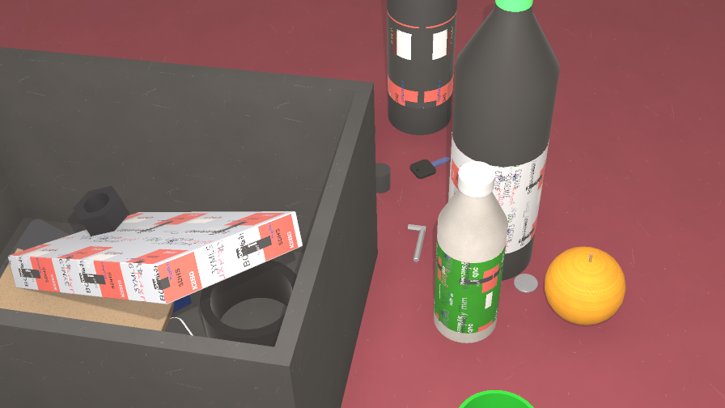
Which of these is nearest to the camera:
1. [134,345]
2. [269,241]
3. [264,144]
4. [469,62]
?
[134,345]

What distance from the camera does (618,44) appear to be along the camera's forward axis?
3.933ft

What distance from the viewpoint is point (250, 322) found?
88.7 cm

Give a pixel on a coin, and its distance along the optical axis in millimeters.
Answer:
(525,282), 914 millimeters

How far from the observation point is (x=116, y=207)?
802mm

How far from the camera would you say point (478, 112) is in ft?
2.554

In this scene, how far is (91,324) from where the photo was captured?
24.24 inches

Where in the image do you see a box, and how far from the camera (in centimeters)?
(158, 254), 67.6 centimeters

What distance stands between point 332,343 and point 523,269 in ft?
0.873

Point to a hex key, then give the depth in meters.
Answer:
(419, 240), 0.955 meters

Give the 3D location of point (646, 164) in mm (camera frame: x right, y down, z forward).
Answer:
(319, -44, 1035)

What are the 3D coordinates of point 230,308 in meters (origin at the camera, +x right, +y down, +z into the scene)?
(-0.129, 0.102, 0.900)

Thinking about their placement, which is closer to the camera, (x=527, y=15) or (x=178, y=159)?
(x=527, y=15)

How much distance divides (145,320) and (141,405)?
16.1 centimetres

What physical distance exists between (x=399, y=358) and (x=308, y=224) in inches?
6.43

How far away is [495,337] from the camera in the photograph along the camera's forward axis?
87.0 centimetres

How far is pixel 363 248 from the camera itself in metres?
0.848

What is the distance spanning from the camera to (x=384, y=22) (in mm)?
1251

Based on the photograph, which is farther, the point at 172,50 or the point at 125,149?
the point at 172,50

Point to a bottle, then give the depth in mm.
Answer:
[506,116], 771 mm

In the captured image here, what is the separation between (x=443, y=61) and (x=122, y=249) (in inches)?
17.70
